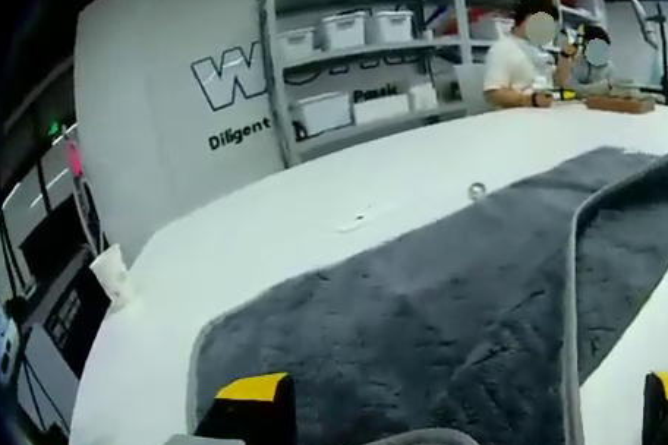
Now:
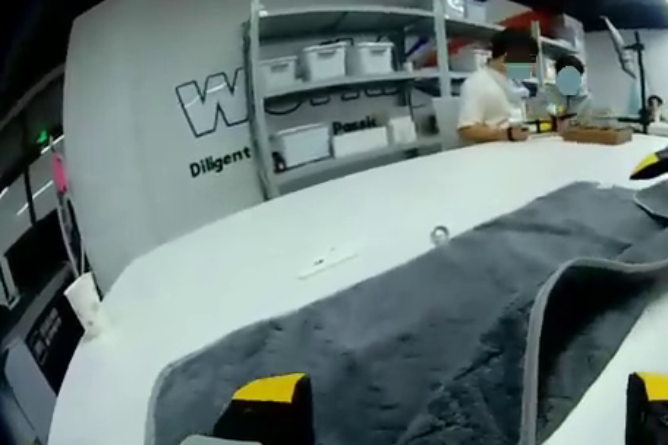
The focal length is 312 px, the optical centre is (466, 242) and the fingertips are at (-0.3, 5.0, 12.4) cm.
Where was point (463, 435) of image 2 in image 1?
[518, 359]
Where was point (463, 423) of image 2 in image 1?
[518, 348]
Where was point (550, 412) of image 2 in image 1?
[596, 340]
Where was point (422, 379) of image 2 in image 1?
[476, 318]
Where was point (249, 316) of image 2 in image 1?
[293, 270]
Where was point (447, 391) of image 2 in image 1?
[500, 324]
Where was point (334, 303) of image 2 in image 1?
[381, 253]
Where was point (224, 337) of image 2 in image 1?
[268, 290]
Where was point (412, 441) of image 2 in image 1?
[472, 367]
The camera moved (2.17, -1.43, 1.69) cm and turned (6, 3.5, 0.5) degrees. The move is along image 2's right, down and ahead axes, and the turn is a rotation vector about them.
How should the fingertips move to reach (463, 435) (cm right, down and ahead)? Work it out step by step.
Match in image 1: (518, 359)
Lens distortion: too large to triangulate
Estimated depth ≈ 13.3 cm
Right of the camera ≈ -0.1 cm
Down from the camera ≈ 9.5 cm
From the fingertips = (right, down, depth) - fingertips = (-0.1, 9.5, 13.3) - (-0.3, 5.0, 12.4) = (0.2, 4.5, 0.9) cm
Would the fingertips close on that exact spot? no
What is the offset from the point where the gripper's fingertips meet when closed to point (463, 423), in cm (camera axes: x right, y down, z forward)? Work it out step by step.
Match in image 1: (518, 348)
Lens distortion: too large to triangulate
Estimated depth ≈ 13.9 cm
Right of the camera ≈ -0.1 cm
Down from the camera ≈ 9.2 cm
From the fingertips = (right, down, depth) - fingertips = (-0.1, 9.2, 13.9) - (-0.3, 5.0, 12.4) = (0.2, 4.2, 1.5) cm
Would the fingertips close on that exact spot? no
